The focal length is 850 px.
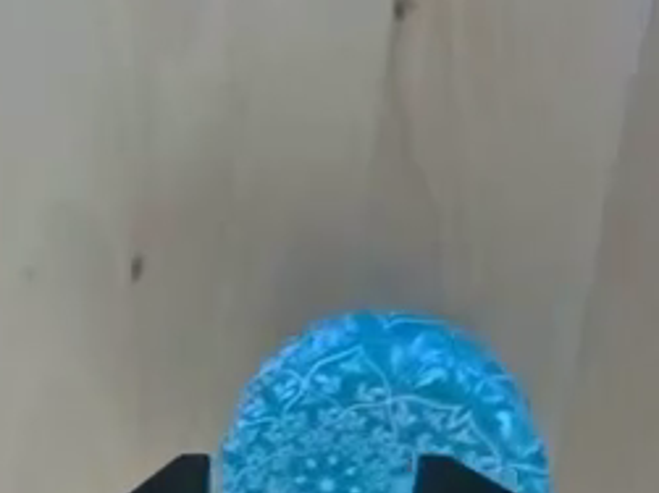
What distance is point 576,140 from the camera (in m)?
0.178

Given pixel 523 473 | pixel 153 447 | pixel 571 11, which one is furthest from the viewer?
pixel 153 447

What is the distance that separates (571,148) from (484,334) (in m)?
0.042

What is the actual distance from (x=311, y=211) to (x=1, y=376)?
0.273 ft

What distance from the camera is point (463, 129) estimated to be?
0.178 metres

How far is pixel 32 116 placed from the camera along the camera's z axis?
0.589 ft

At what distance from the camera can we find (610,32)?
0.173 metres

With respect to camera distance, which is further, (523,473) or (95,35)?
(95,35)

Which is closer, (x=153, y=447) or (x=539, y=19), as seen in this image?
(x=539, y=19)

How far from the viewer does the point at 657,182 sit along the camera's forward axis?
0.587 ft

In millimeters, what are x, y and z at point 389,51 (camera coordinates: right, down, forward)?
(11, -38, 175)

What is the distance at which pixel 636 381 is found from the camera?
188 millimetres

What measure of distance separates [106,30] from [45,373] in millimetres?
78

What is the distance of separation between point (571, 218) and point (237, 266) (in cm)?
6.9

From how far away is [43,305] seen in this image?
0.188 meters

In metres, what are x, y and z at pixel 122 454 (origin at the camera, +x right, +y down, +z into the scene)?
(-0.050, 0.050, 0.196)

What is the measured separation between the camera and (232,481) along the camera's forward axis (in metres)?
0.151

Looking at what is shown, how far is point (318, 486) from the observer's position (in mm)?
149

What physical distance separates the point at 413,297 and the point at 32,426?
0.095 meters

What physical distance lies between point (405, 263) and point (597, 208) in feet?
0.130

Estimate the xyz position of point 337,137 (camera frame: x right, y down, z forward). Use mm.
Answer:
(1, -22, 179)

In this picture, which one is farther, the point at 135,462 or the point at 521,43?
the point at 135,462

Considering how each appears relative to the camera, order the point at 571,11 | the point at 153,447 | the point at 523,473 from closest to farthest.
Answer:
the point at 523,473 → the point at 571,11 → the point at 153,447
